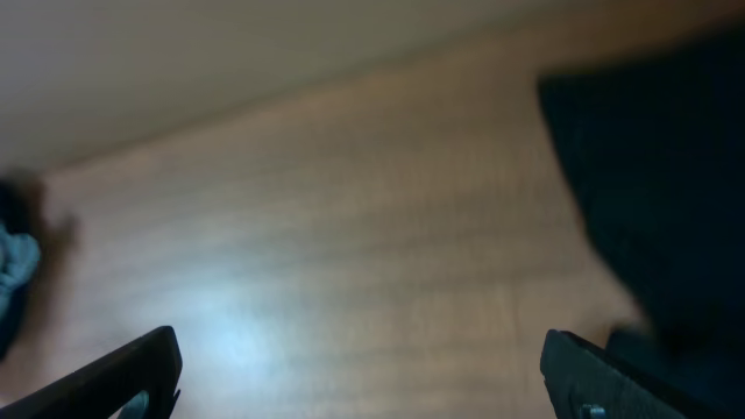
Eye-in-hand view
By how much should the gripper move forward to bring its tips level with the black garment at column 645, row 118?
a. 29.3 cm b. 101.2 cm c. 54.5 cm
a.
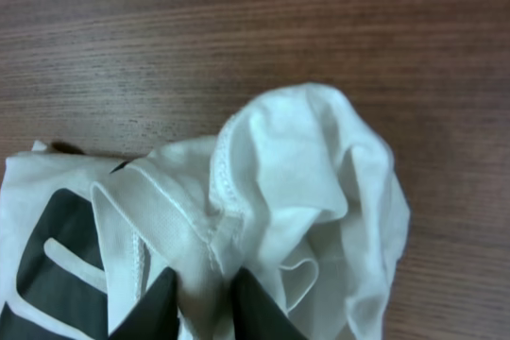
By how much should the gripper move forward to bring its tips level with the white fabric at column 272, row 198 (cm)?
1.0 cm
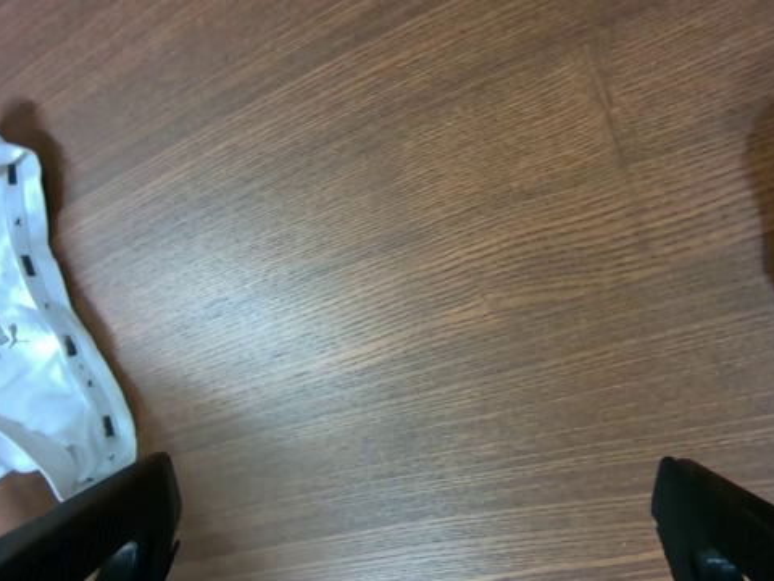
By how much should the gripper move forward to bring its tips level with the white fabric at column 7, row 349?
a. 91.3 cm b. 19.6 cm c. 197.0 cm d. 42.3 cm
b.
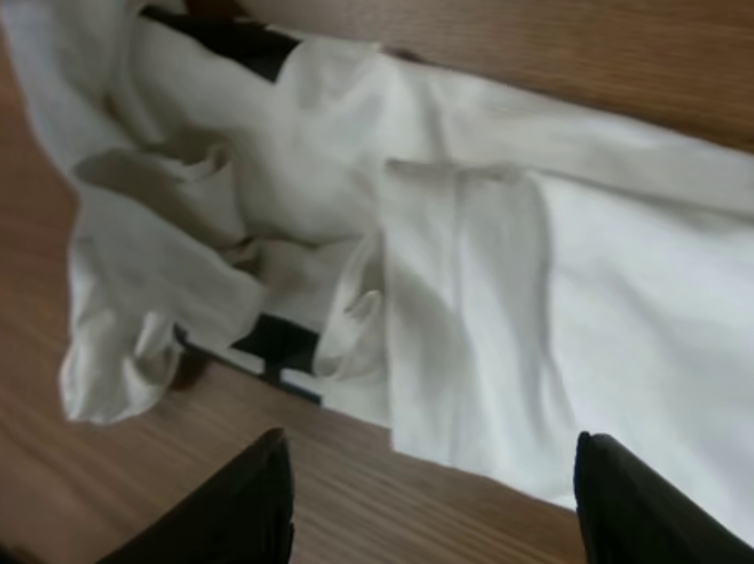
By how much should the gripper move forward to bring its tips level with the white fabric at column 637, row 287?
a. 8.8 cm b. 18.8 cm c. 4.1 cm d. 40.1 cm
a.
